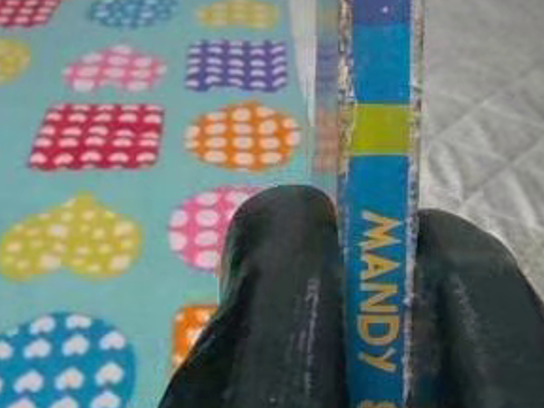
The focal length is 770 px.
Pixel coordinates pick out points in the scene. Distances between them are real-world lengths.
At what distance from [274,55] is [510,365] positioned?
964 mm

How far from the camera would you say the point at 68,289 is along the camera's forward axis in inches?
25.55

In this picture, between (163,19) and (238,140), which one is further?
(163,19)

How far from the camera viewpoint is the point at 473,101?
93.2 cm

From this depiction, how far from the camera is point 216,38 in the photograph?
1038mm

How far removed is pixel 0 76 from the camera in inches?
36.77

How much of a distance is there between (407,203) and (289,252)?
0.53 inches

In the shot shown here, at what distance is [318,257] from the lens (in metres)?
0.078

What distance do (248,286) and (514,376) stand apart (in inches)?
1.04

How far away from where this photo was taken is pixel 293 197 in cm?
9.2

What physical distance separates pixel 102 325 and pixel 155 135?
11.16 inches

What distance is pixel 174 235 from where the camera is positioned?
0.708 m

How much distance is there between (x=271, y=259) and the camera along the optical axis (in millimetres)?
78

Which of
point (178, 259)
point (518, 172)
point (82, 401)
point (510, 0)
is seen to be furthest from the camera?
point (510, 0)

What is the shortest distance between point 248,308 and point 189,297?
57.9cm

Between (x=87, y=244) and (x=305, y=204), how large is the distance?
0.631 m

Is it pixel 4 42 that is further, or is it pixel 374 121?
pixel 4 42

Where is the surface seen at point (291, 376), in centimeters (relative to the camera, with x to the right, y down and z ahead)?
(0.2, 1.4, 6.4)

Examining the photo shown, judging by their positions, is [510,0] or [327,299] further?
[510,0]

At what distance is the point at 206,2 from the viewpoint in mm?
1137

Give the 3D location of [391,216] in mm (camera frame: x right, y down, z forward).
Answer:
(12, 1, 73)

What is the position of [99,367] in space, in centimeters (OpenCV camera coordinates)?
(-12.8, 12.2, 58.4)

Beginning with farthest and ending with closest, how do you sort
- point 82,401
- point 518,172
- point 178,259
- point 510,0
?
point 510,0 > point 518,172 > point 178,259 > point 82,401
